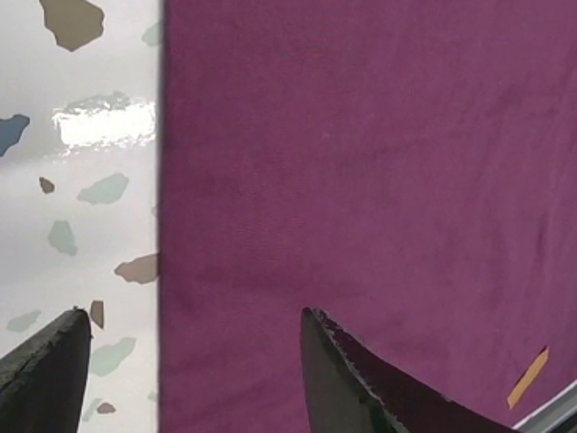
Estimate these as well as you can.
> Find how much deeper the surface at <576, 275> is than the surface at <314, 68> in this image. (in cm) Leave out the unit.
28.3
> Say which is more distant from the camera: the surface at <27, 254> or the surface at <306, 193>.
surface at <306, 193>
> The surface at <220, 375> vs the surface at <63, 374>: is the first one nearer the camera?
No
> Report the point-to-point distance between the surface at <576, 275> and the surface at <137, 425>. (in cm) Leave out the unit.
39.3
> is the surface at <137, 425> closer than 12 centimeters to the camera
No
